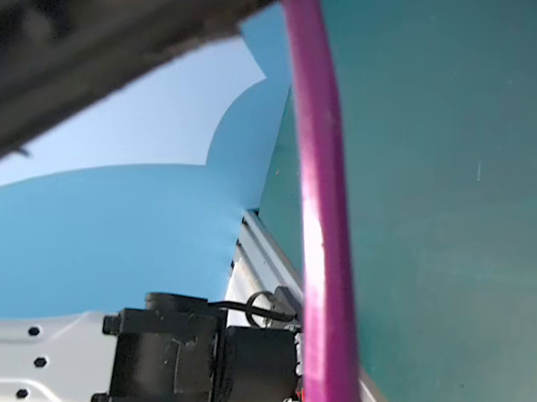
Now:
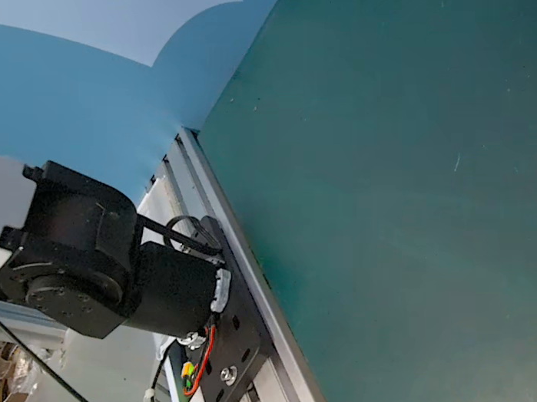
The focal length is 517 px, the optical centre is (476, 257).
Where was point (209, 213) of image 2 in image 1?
[281, 283]
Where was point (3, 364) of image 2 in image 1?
out of view
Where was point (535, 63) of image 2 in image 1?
[530, 47]
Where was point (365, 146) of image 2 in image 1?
[394, 181]
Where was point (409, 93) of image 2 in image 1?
[422, 117]
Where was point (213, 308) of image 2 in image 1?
[299, 372]
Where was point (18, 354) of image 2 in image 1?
out of view
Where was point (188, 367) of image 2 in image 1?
out of view
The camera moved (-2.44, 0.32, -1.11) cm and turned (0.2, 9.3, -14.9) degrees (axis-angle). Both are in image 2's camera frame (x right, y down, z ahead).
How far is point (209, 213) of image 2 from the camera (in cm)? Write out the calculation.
Match in image 1: (281, 283)
Lens distortion: small
Corrected for the turn = (281, 283) rotated by (-0.2, -9.3, 14.9) degrees = (178, 220)
Shift in x = 178 - 209 = -31 px
Pixels from centre = 178 - 476 = -298 px
Depth = (focal length * move right - pixels from centre * move ahead) / shift = (517 * (-2.44) - (-298) * (-1.11)) / (-31) = (-1261.48 - 330.78) / (-31) = -1592.26 / (-31) = 51.4 cm
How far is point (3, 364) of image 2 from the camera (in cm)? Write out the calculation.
Match in image 1: out of view, so can't triangulate
Depth by eye ≈ 70.5 cm
